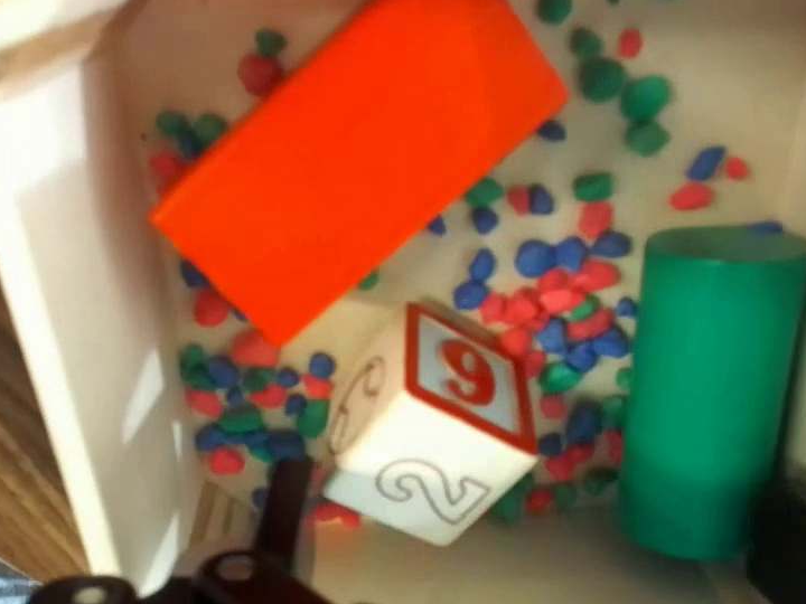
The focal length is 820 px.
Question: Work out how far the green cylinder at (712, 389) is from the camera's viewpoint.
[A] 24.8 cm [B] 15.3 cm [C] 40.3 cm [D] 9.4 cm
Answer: [B]

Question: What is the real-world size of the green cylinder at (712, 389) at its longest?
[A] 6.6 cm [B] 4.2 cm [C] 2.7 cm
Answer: [A]

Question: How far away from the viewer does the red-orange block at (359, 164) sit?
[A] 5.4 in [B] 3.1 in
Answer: [A]

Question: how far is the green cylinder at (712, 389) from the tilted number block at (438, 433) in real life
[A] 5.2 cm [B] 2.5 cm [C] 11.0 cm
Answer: [A]

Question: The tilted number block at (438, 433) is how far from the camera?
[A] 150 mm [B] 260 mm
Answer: [A]

